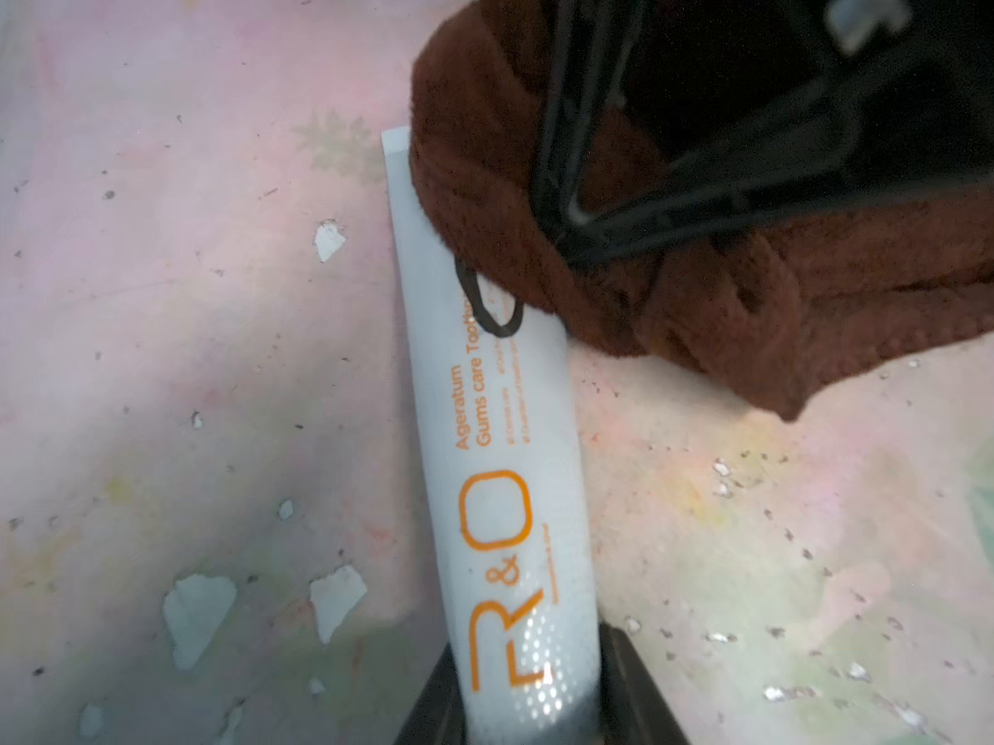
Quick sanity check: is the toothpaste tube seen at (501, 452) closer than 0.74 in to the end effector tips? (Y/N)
N

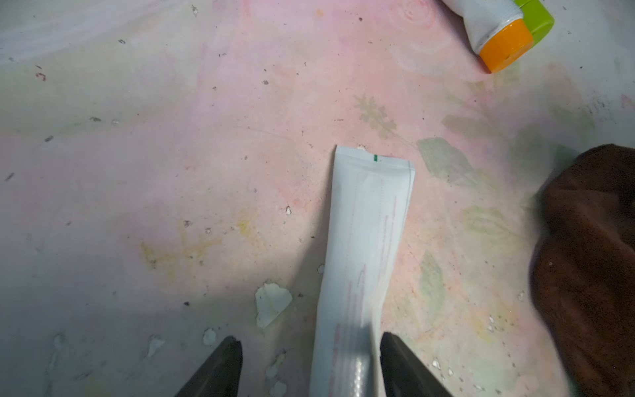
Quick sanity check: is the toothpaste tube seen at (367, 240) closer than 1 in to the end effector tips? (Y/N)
N

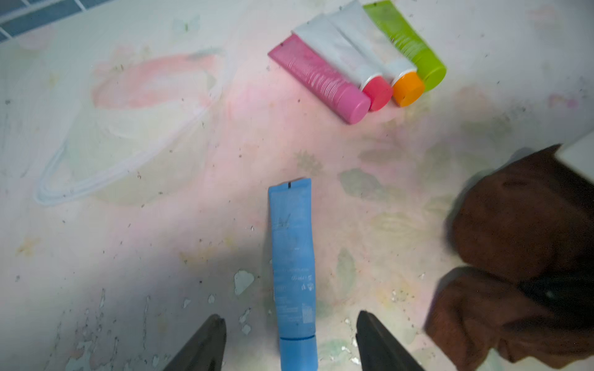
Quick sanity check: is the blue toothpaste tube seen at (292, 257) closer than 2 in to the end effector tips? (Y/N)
N

